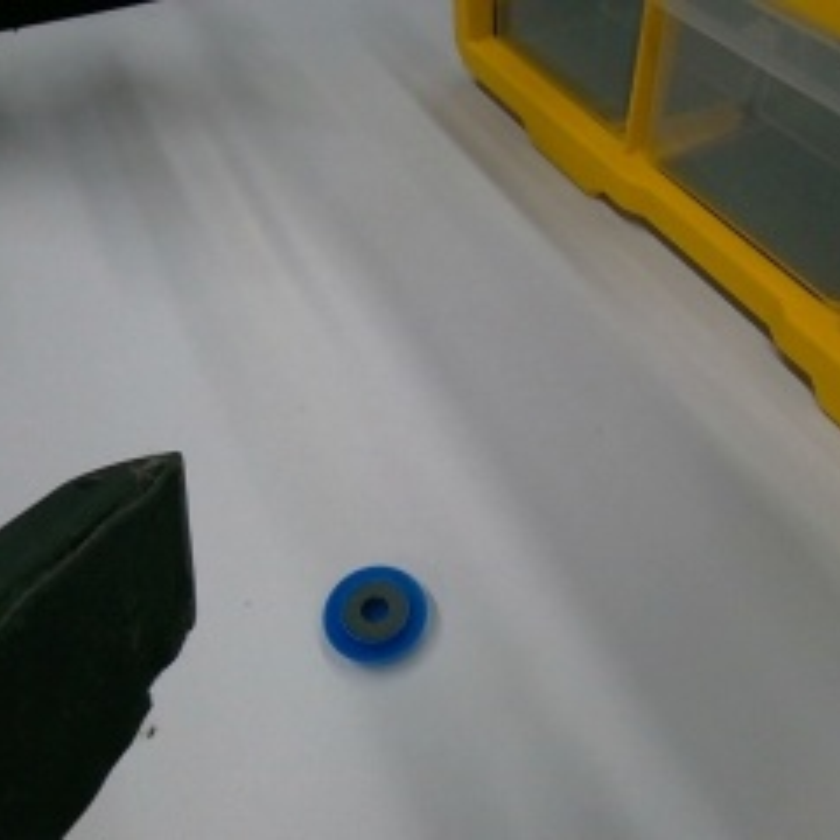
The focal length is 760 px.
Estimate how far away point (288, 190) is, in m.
0.348
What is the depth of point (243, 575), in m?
0.229
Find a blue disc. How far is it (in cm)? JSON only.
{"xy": [376, 617], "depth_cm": 21.8}
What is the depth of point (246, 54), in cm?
42.7
